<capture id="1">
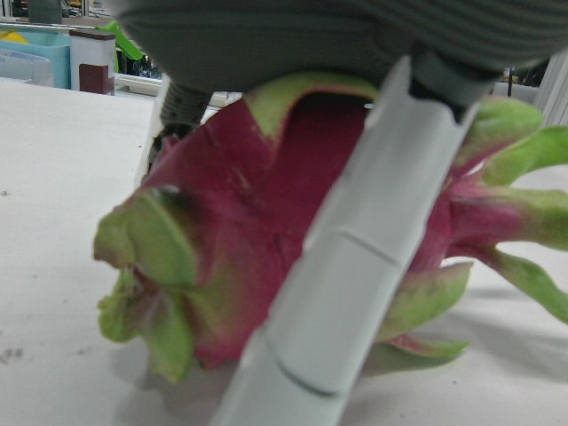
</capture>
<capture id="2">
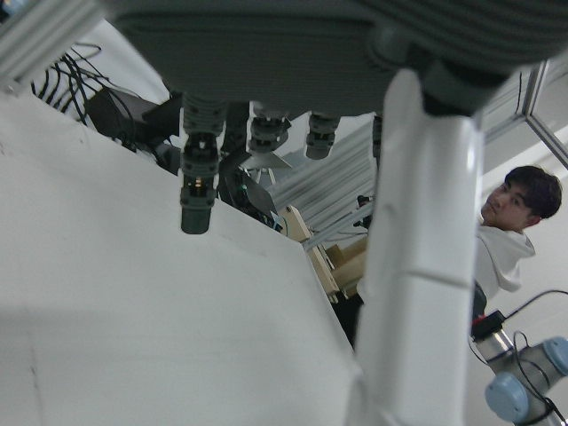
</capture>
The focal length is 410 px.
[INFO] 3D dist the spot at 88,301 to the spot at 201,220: 34 centimetres
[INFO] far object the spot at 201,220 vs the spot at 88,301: the spot at 88,301
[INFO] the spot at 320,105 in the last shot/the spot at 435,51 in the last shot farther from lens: the spot at 320,105 in the last shot
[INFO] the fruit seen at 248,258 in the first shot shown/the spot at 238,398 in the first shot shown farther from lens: the fruit seen at 248,258 in the first shot shown
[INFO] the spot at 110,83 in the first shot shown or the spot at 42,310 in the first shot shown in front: the spot at 42,310 in the first shot shown
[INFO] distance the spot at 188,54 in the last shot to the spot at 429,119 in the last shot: 5 centimetres
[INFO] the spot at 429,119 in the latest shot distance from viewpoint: 8 centimetres
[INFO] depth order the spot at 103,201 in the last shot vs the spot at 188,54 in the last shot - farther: the spot at 103,201 in the last shot
